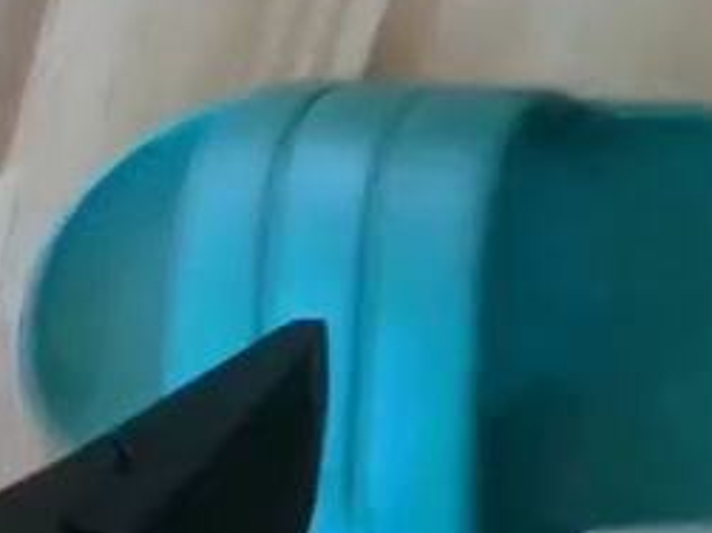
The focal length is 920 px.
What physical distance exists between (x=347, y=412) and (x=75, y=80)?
13.7cm

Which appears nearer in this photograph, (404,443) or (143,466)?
(143,466)

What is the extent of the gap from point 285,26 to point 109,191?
2.34 inches

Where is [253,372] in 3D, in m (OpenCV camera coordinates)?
(-0.009, 0.010, 0.091)

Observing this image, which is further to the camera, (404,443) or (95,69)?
(95,69)

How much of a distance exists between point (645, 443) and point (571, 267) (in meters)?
0.044

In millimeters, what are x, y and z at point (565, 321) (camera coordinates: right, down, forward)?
(43, 11, 185)

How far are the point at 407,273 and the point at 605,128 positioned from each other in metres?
0.055

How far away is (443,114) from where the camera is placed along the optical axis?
6.59 inches

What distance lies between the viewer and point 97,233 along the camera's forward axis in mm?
235

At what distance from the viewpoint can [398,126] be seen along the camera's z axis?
0.168m

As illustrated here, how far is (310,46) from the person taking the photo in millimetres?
235

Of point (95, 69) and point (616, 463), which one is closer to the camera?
point (616, 463)

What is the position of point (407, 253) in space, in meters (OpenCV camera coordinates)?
(0.010, -0.002, 0.166)

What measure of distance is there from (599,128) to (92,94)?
14.2 cm

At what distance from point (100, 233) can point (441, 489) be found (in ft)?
0.372

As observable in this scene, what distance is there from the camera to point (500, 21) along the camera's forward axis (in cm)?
21.8

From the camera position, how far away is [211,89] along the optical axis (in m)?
0.245

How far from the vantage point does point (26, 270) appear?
271mm

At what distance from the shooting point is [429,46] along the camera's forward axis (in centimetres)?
22.5

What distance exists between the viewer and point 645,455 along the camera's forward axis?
196 mm

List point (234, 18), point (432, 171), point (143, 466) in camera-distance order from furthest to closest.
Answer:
point (234, 18), point (432, 171), point (143, 466)

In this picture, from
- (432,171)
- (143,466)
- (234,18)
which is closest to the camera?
(143,466)
